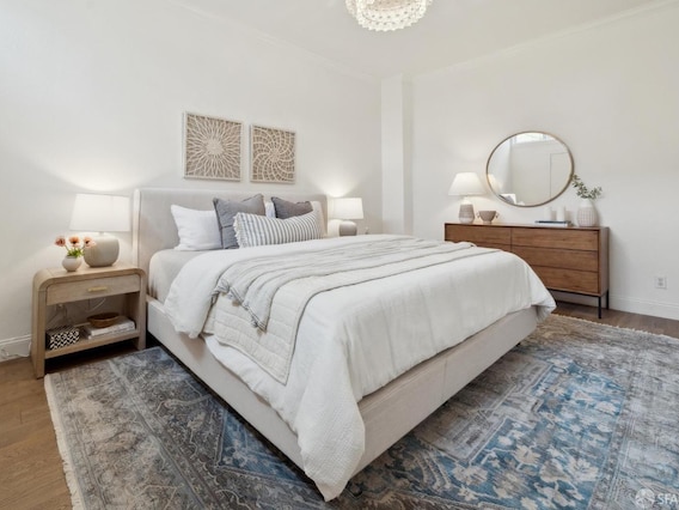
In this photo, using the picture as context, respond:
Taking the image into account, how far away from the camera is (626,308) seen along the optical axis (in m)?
3.39

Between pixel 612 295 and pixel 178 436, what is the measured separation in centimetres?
389

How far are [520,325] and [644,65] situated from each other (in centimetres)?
274

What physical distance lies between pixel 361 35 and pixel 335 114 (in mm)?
937

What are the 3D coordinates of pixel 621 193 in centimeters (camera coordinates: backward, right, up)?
(-333, 261, 57)

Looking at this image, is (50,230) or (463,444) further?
(50,230)

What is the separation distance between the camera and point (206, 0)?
2903 mm

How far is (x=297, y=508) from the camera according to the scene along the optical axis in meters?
1.17

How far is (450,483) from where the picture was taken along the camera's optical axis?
4.25 feet

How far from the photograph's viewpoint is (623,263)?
339 centimetres

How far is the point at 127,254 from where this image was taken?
9.02 feet

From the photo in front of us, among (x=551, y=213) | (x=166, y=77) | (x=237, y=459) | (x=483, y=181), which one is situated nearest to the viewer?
(x=237, y=459)

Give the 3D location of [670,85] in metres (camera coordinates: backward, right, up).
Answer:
(-3.05, 2.81, 1.44)

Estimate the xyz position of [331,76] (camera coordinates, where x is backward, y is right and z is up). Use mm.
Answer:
(-4237, -98, 2144)

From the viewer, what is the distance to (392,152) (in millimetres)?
4850

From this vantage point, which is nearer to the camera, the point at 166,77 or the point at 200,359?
the point at 200,359

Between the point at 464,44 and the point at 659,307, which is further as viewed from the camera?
the point at 464,44

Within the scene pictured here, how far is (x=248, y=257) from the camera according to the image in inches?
75.5

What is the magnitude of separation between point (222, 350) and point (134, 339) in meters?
1.32

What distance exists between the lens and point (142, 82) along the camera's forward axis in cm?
274

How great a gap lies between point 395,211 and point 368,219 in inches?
15.0

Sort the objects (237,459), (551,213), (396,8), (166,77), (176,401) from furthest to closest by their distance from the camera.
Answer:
(551,213), (166,77), (396,8), (176,401), (237,459)

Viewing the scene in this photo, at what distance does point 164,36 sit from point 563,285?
4.10 metres
